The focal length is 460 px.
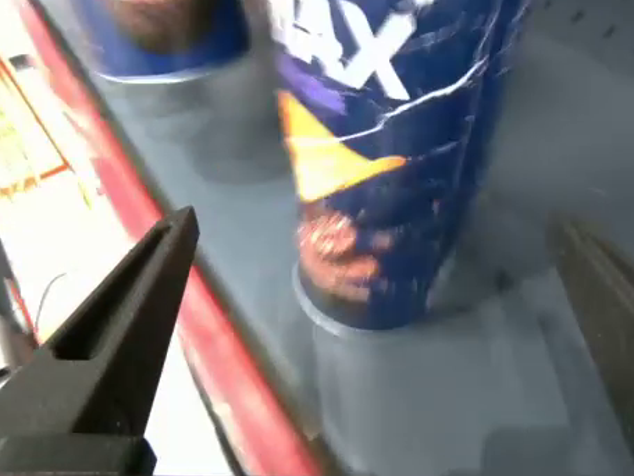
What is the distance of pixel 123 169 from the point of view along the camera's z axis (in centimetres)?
26.0

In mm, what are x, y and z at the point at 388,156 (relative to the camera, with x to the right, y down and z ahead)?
(19, -22, 119)

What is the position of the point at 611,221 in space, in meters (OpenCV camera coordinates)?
(0.151, -0.008, 0.223)

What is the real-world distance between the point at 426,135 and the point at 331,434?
4.52 inches

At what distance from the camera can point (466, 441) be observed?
163 mm

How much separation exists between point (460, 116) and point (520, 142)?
0.569 feet

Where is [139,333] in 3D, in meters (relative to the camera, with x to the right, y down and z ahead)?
(-0.033, 0.018, 0.088)

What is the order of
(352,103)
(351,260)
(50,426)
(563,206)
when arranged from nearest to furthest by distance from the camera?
(50,426) < (352,103) < (351,260) < (563,206)

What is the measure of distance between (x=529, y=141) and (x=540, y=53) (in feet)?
0.34

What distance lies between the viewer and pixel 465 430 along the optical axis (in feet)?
0.54

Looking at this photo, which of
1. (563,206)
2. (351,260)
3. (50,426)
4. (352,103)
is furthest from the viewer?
(563,206)

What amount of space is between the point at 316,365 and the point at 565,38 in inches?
12.08

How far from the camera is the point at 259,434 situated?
17.6 centimetres

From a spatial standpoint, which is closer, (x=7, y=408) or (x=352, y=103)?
(x=7, y=408)

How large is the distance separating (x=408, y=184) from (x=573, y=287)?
0.163ft

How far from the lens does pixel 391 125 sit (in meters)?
0.11

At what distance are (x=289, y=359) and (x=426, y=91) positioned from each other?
12.3 centimetres

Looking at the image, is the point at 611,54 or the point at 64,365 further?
the point at 611,54

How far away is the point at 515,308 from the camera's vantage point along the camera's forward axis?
0.640ft

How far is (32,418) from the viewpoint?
2.64 inches

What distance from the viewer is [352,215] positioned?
0.14m

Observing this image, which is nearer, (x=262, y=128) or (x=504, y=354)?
(x=504, y=354)

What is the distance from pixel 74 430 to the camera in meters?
0.07
